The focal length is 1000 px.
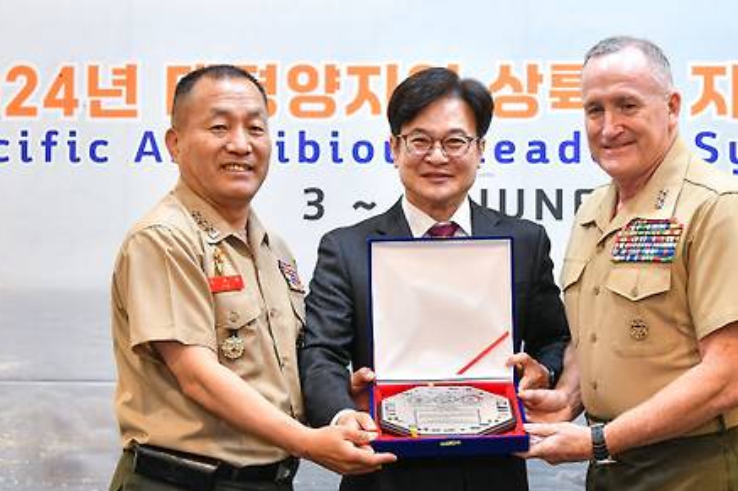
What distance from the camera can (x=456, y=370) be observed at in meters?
2.27

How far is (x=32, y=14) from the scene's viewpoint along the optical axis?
379 cm

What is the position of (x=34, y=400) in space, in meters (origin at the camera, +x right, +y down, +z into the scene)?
(-1.23, 0.57, 3.78)

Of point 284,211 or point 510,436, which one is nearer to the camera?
point 510,436

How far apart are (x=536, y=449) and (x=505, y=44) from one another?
75.9 inches

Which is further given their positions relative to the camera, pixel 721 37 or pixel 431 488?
pixel 721 37

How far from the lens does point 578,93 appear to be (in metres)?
3.64

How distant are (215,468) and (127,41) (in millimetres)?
2006

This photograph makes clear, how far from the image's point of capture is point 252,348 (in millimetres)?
2363

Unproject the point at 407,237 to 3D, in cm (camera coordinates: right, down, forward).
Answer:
(9, -2, 235)

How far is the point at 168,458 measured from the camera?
2.30 meters

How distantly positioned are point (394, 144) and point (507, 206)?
137 centimetres

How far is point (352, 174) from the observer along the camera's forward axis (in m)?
3.72

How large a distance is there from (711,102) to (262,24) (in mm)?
1670

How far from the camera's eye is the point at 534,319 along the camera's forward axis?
94.5 inches

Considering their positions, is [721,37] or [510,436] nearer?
[510,436]

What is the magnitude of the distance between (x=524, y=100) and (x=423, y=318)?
1627mm

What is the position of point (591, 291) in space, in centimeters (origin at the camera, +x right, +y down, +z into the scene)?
(53, 11, 237)

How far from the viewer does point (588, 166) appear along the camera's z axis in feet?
12.0

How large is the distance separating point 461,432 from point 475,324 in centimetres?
30

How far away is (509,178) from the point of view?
367 centimetres
